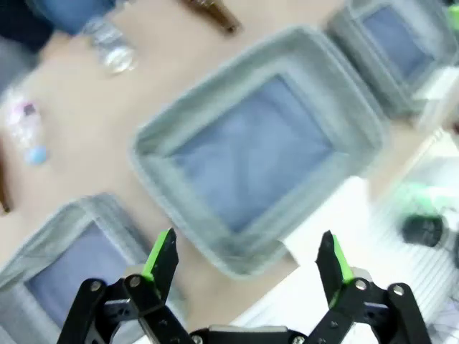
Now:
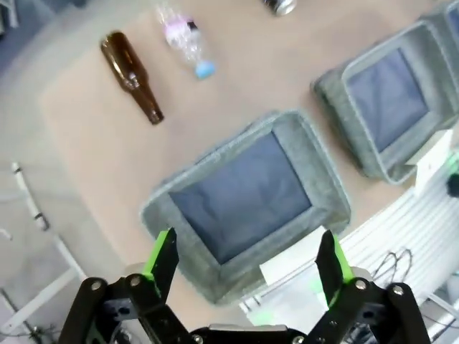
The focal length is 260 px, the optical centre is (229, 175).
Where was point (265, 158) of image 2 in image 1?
[102, 246]
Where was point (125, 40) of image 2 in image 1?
out of view
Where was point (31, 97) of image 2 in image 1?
out of view
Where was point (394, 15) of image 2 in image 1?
[276, 31]
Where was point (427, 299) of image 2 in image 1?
out of view
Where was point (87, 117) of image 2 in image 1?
out of view
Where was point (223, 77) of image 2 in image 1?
[60, 159]
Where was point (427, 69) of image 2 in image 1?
[322, 91]
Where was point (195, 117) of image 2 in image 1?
[40, 204]
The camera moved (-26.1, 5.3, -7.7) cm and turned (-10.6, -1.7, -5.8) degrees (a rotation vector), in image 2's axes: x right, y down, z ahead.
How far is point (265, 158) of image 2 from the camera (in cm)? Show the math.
Same point in image 1: (102, 246)
Lens distortion: too large to triangulate
Depth ≈ 46.2 cm
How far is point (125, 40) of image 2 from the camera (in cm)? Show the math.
Same point in image 1: out of view, so can't triangulate
Depth ≈ 40.6 cm
